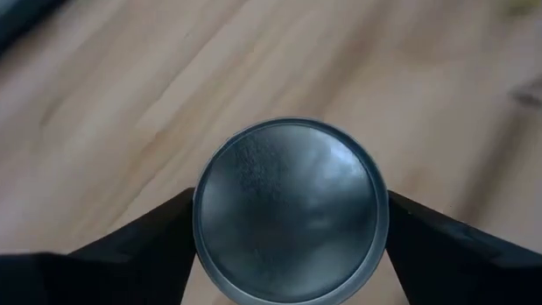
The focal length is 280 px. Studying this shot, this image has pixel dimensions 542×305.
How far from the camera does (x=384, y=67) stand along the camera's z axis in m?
0.329

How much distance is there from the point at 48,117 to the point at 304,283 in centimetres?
28.9

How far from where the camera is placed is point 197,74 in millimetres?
294

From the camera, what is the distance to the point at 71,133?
0.264 metres

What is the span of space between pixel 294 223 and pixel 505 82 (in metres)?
0.396

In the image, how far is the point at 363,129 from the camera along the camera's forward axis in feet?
1.011

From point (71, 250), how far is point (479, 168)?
42.4cm

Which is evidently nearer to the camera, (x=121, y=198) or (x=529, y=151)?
(x=121, y=198)

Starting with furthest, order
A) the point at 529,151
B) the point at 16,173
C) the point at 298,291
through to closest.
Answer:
the point at 529,151 > the point at 16,173 > the point at 298,291

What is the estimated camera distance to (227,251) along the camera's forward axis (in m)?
0.095

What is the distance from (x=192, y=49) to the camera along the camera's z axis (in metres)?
0.299

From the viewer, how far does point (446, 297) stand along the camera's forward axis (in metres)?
0.071

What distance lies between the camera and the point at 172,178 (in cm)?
26.9

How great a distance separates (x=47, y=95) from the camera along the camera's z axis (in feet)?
0.879

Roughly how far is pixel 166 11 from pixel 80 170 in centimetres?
18.5

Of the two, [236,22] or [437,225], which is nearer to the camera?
[437,225]

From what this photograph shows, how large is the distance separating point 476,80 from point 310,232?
1.189 ft

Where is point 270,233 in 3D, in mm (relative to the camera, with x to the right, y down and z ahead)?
(0, 28, 97)

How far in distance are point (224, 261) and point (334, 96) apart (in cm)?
25.2

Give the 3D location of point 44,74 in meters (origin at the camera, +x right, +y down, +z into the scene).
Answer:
(-0.219, -0.075, 0.271)

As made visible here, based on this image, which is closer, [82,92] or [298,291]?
[298,291]

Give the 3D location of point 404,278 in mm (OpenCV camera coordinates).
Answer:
(42, 40, 89)

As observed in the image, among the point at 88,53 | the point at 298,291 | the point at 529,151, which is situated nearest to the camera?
the point at 298,291
